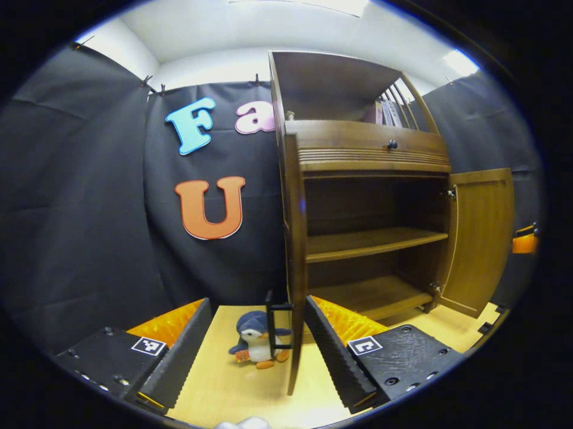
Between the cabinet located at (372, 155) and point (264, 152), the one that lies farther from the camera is point (264, 152).
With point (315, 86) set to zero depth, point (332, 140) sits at -0.241 meters.
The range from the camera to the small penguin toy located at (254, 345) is 0.360 meters.
